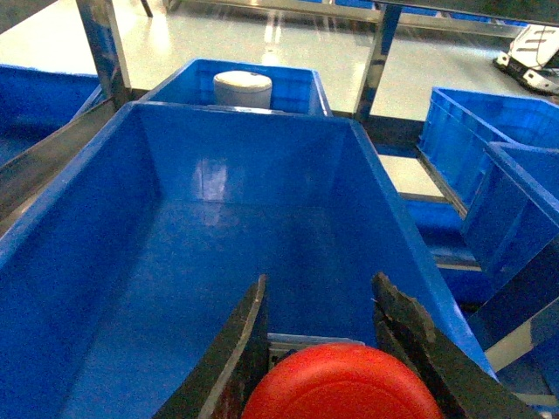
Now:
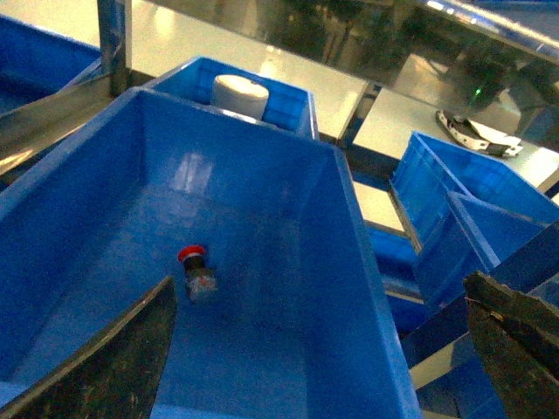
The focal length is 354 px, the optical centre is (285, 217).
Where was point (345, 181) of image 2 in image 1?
[369, 155]
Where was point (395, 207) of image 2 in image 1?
[428, 172]
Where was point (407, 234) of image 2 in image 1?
[447, 199]
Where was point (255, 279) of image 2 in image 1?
[292, 278]
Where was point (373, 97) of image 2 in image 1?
[382, 62]
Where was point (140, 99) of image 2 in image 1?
[137, 113]
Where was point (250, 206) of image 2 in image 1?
[273, 201]
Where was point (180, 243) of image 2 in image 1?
[207, 255]
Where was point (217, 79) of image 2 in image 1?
[216, 78]
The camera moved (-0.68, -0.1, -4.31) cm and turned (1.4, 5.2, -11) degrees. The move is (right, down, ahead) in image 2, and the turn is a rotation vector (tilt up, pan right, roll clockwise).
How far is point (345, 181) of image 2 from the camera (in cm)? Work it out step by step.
In image 1: (369, 155)
Lens distortion: small
With the camera's turn undone = (369, 155) rotated by (-1.4, -5.2, 11) degrees = (345, 179)
Disparity in y = 179 - 181 = -2 px, too small to triangulate
Depth: about 52.1 cm
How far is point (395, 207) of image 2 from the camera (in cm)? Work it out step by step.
In image 1: (428, 172)
Lens distortion: small
With the camera's turn undone = (428, 172) rotated by (-1.4, -5.2, 11) degrees = (397, 206)
Disparity in x = 397 - 395 = 2 px, too small to triangulate
Depth: about 100.5 cm
